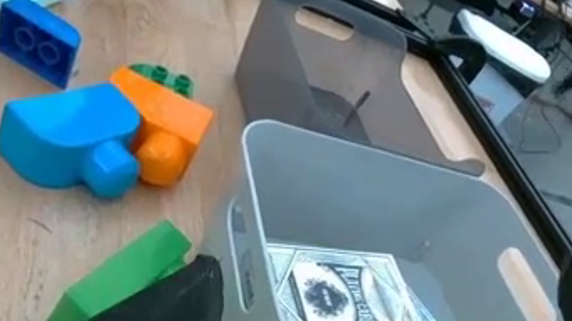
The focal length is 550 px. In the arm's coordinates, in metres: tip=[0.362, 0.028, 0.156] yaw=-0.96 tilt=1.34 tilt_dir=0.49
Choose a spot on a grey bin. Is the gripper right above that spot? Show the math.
Grey bin: at (352, 79)
Where the gripper would land: below the picture
Gap right in the picture ~ 0.062 m
Gap up in the picture ~ 0.388 m
Picture right, in the arm's axes = (cos(yaw), sin(yaw)) = (cos(-0.96), sin(-0.96)) = (0.574, -0.819)
Picture up, in the arm's axes = (-sin(yaw), cos(yaw)) = (0.819, 0.574)
Move = gap right * picture right + gap up * picture up = 0.062 * (0.574, -0.819) + 0.388 * (0.819, 0.574) = (0.353, 0.172) m
New position = tip + move = (0.362, 0.028) + (0.353, 0.172) = (0.715, 0.200) m
Length of the move = sqrt(0.353**2 + 0.172**2) = 0.393 m
Lined up (within 0.02 m)? 0.393 >= 0.02, so no
